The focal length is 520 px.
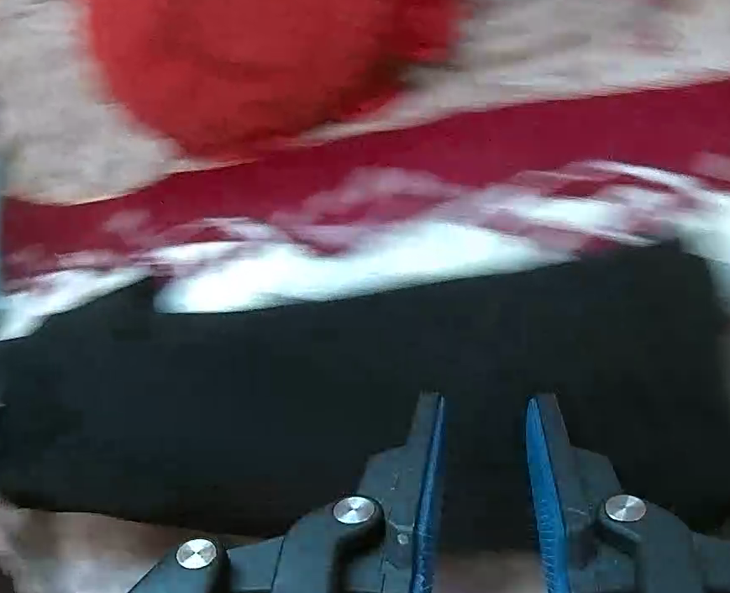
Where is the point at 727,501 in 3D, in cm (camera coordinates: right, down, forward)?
(12.4, 7.6, 14.0)

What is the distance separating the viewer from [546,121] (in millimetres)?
301

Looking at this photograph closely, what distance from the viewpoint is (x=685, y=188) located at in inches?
8.57

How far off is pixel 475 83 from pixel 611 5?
14.7cm

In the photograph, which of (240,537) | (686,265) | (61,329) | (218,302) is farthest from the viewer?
(61,329)

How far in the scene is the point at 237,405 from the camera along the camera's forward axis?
244 mm

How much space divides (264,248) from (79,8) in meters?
0.39

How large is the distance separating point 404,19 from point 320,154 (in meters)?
0.14

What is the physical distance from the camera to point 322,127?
48.0 cm

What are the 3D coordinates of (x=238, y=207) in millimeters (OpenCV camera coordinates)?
(-98, -66, 386)

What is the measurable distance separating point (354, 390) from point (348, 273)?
0.08 meters

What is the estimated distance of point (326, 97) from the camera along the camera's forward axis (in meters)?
0.44

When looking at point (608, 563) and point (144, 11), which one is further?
point (144, 11)

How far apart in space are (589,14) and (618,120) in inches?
7.12

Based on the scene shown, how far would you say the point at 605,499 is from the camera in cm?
7.4

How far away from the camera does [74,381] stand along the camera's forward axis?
0.32 meters

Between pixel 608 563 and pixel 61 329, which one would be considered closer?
pixel 608 563

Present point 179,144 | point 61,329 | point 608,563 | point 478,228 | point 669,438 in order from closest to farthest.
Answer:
point 608,563, point 669,438, point 478,228, point 61,329, point 179,144

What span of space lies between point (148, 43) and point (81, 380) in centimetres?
31.4

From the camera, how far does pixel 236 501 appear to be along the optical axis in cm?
22.0

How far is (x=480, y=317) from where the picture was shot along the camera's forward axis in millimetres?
219

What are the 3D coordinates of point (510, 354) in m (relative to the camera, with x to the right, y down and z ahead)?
(0.059, 0.024, 0.204)

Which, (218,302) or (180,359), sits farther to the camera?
(218,302)
